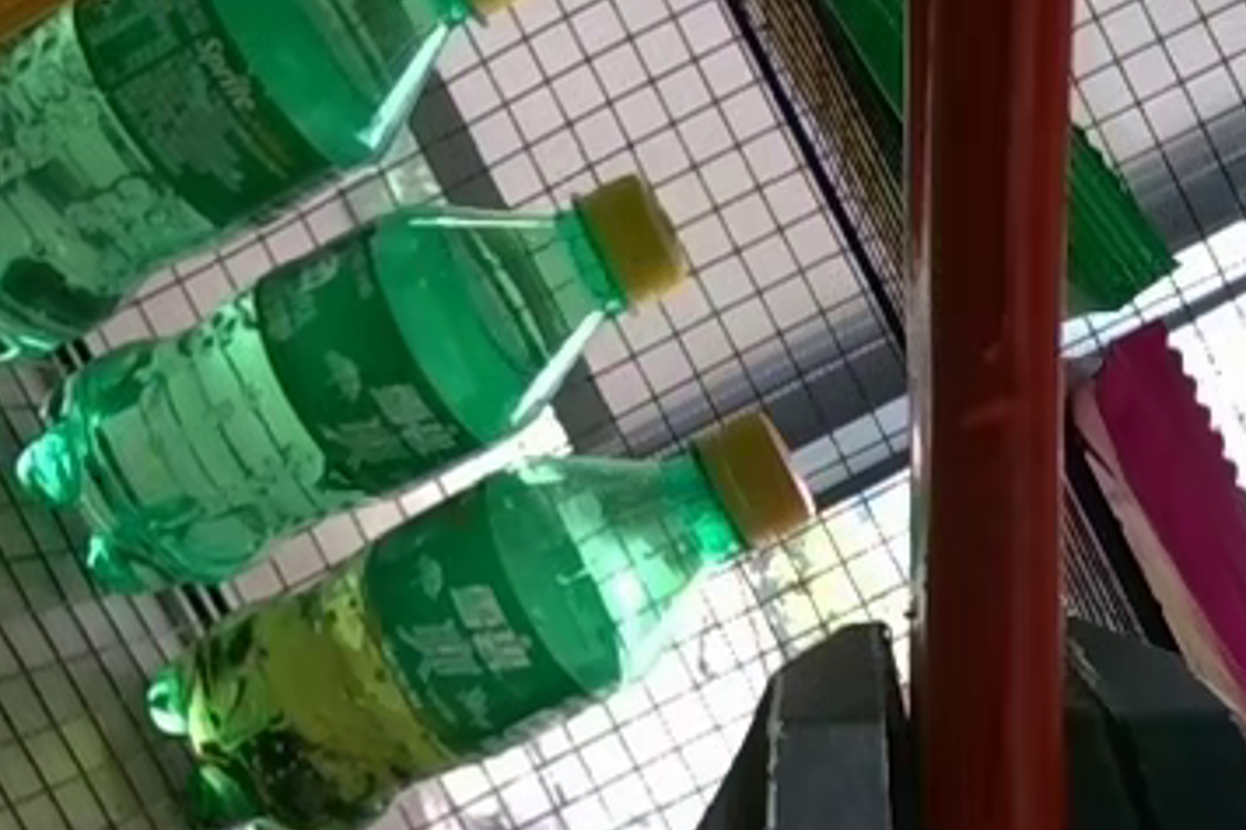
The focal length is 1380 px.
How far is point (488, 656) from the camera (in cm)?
29.4
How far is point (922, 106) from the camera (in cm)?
7.2
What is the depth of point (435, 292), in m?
0.302
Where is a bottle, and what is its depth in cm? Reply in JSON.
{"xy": [390, 355], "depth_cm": 29.6}
